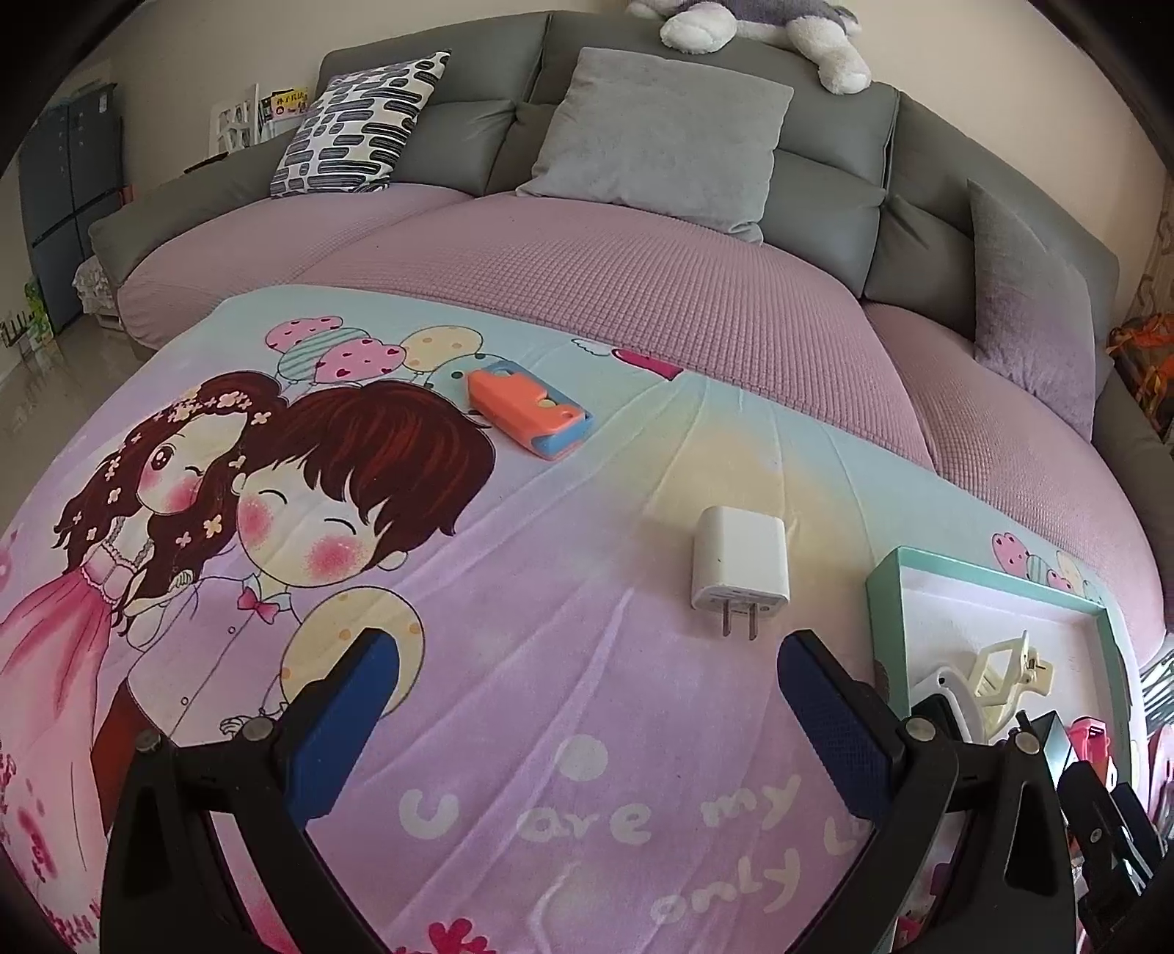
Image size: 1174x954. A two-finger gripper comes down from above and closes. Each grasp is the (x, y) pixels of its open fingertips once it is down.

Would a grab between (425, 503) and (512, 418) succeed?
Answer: No

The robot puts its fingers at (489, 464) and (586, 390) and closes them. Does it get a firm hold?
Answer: Yes

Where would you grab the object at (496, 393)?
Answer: [[464, 384], [591, 442]]

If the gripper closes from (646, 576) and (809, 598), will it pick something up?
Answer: Yes

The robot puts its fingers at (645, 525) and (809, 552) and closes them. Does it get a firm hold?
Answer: Yes

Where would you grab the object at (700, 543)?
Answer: [[667, 566], [794, 590]]

